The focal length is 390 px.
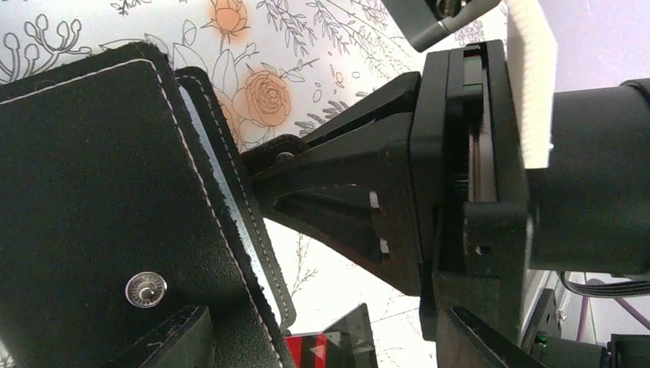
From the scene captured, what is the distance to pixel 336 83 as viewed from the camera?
0.22 m

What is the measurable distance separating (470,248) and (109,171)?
0.276ft

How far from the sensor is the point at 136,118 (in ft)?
0.30

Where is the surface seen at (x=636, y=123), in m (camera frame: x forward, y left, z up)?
(0.099, -0.079, 0.015)

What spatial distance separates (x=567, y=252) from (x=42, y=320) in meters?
0.13

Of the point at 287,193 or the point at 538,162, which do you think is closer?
the point at 538,162

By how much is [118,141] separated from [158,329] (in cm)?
4.4

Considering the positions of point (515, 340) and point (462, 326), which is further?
point (515, 340)

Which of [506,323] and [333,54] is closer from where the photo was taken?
[506,323]

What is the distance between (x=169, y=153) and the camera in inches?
3.70

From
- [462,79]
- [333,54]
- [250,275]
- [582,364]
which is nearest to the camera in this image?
[250,275]

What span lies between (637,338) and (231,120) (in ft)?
1.33

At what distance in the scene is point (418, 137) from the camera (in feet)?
0.34

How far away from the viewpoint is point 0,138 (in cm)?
8.2

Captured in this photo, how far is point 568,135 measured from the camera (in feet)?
0.34

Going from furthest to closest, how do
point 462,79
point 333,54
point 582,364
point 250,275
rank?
point 582,364, point 333,54, point 462,79, point 250,275

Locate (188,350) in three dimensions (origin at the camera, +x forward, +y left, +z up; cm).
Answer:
(7.6, 2.7, -3.3)

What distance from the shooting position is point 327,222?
0.15 metres

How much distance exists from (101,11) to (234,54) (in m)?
0.05

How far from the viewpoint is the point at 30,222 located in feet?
0.28

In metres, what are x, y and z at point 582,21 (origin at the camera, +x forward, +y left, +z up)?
(0.537, -0.354, 0.223)

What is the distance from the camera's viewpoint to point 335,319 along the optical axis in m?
0.21

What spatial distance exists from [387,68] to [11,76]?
205 millimetres
